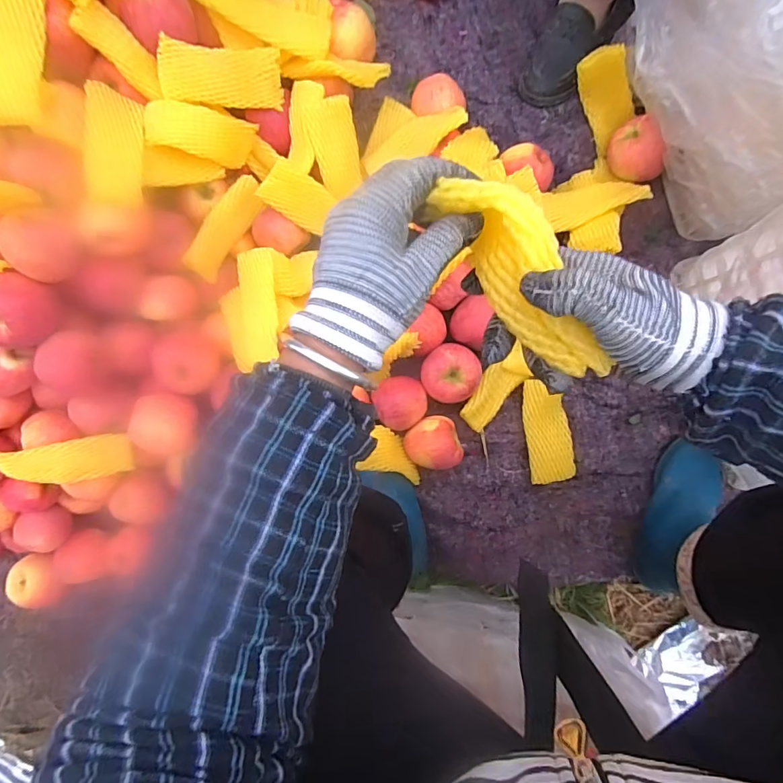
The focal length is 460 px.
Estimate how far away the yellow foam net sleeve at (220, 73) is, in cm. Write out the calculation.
Edges: (157, 68), (281, 81)
Real size ≈ 16.0 cm
Size in the image = √((281 - 157)² + (81 - 68)²) = 125 px
Depth = focal length · real size / size in the image = 460 · 16.0 / 125 = 58.9 cm
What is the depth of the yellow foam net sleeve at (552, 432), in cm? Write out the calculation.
Edges: (535, 379), (550, 484)
Real size ≈ 15.4 cm
Size in the image = √((550 - 535)² + (484 - 379)²) = 106 px
Depth = focal length · real size / size in the image = 460 · 15.4 / 106 = 66.8 cm
